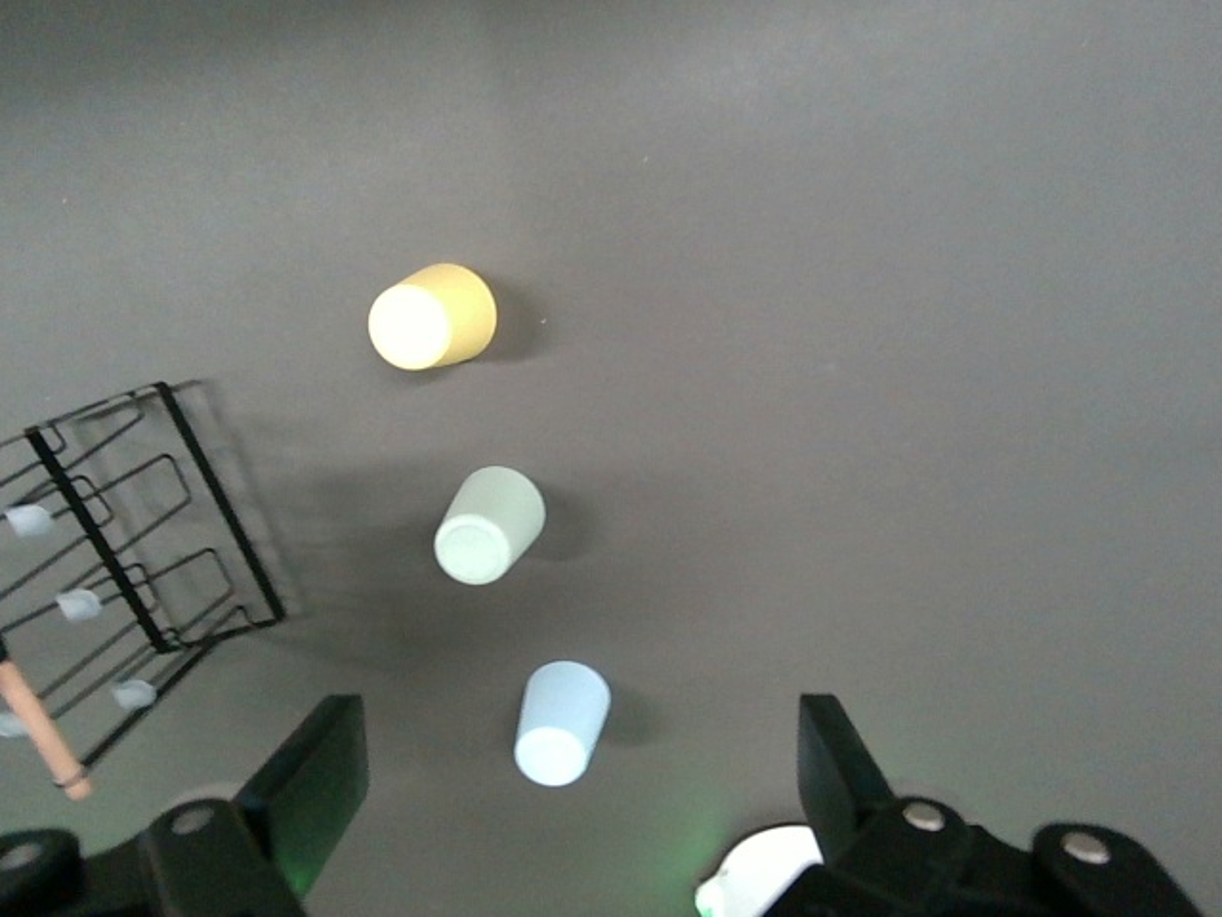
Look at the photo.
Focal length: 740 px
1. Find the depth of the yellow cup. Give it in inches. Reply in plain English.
Around 19.3 inches.
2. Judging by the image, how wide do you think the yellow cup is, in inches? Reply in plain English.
2.6 inches
